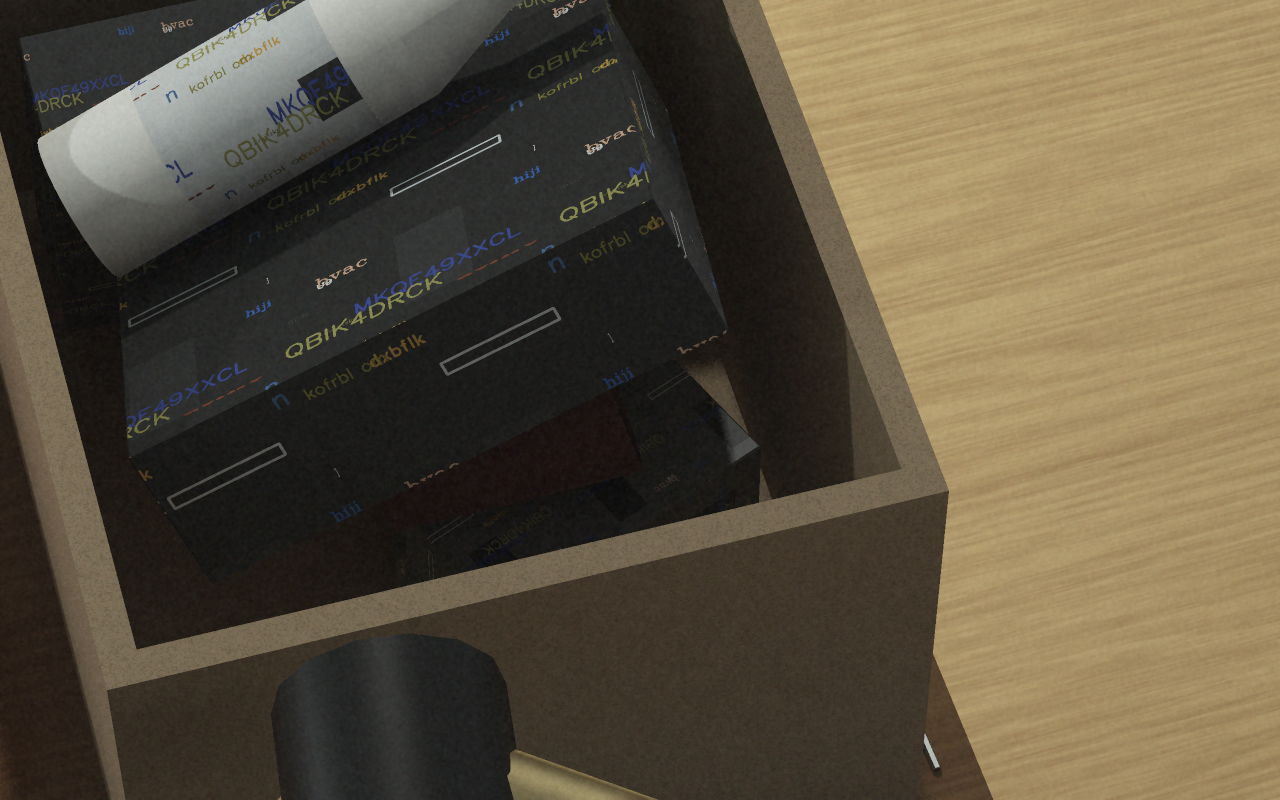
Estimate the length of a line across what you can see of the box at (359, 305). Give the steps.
Real size: about 23.2 cm
Endpoints: (126, 420), (677, 150)
Apparent size = sqrt((677 - 126)^2 + (420 - 150)^2) = 614 px
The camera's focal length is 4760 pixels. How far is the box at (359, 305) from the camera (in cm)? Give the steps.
Depth = focal length * real size / apparent size = 4760 * 23.2 / 614 = 179.9 cm
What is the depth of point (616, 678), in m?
1.701
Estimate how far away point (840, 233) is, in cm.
172.6
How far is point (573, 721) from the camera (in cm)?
171.6
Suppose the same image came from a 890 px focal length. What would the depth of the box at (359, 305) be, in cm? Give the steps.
Depth = focal length * real size / apparent size = 890 * 23.2 / 614 = 33.6 cm
